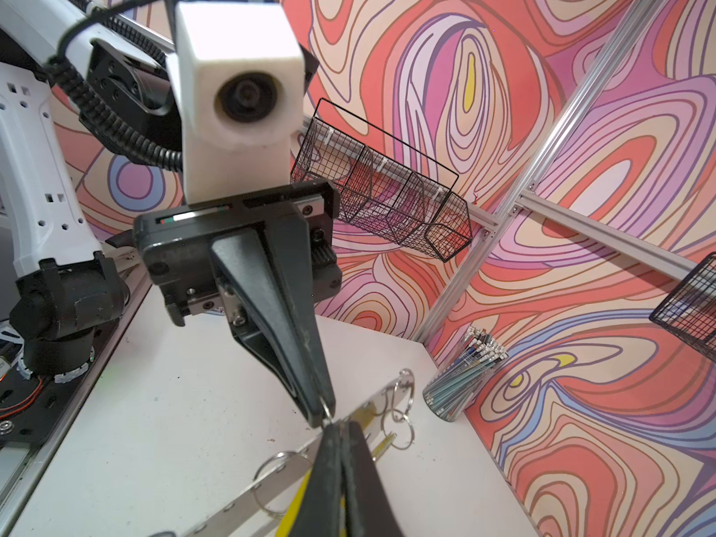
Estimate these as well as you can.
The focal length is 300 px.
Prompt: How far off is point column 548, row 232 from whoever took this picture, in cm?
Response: 72.6 cm

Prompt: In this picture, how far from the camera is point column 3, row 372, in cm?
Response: 31.1 cm

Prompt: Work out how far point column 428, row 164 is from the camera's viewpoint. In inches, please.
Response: 27.8 in

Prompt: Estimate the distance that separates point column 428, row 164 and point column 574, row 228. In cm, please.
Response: 31.9 cm

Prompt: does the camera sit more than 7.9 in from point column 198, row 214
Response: no

